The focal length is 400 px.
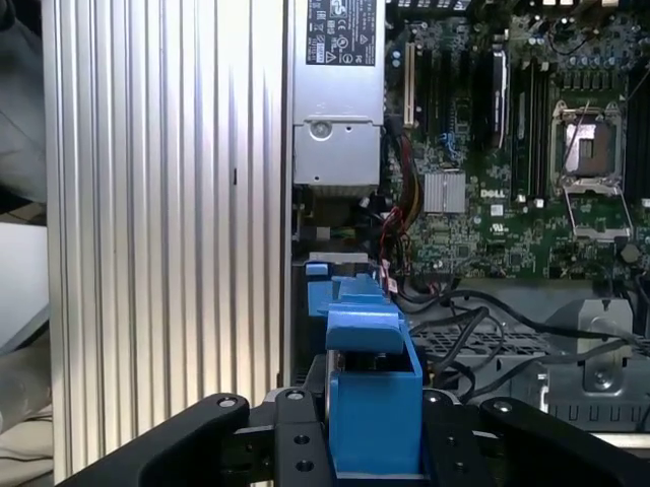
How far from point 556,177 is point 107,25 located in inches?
20.76

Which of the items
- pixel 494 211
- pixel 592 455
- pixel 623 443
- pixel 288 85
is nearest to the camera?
pixel 592 455

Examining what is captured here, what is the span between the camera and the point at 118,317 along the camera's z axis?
45.8 centimetres

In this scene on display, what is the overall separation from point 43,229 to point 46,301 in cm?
10.0

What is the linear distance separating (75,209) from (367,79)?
364 mm

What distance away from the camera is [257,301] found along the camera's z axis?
0.459m

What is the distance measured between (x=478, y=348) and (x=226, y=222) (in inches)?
11.68

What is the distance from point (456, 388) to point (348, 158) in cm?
22.9

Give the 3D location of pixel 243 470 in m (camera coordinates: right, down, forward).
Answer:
(-0.020, 0.056, 0.100)

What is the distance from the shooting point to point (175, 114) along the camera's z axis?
0.452 meters

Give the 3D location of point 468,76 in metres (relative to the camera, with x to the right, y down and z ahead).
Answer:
(0.155, -0.185, 0.428)

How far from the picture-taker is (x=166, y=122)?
1.484 feet

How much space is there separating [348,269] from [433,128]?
0.706 feet

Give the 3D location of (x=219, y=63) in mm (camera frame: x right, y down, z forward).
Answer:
(-118, -210, 451)

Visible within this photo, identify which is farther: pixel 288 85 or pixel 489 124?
pixel 489 124

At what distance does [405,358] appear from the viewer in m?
0.108

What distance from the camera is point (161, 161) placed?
454mm

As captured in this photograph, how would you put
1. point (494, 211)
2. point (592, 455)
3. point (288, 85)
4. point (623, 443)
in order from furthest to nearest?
point (494, 211) > point (623, 443) > point (288, 85) > point (592, 455)

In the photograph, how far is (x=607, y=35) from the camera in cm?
42.6

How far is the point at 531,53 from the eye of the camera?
0.419m

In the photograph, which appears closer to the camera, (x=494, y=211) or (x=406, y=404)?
(x=406, y=404)

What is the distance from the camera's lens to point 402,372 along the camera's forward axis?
0.101m

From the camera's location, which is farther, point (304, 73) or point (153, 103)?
point (153, 103)
